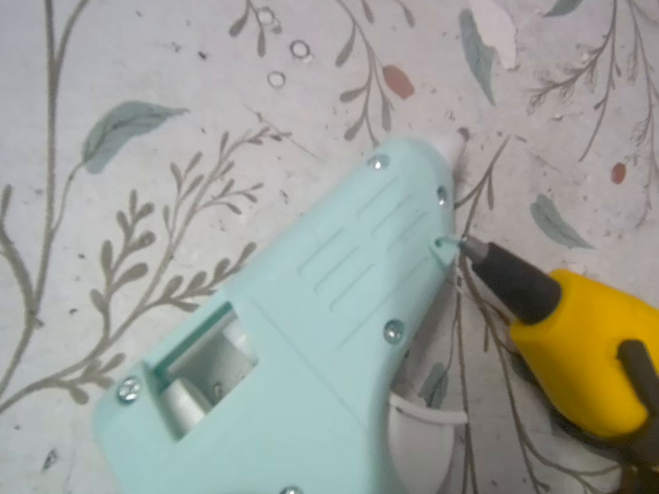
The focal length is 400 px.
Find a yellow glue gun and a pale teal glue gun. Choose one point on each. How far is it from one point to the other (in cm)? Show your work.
Yellow glue gun: at (627, 377), depth ≈ 9.6 cm
Pale teal glue gun: at (240, 424), depth ≈ 8.2 cm
Gap in the image plane ≈ 8.8 cm
Depth gap = 9.6 - 8.2 = 1.4 cm
Distance = sqrt(gap in the image plane^2 + depth gap^2) = sqrt(8.8^2 + 1.4^2) = 8.9 cm
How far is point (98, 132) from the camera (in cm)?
10.4
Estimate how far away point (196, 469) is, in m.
0.079
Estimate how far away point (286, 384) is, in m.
0.084
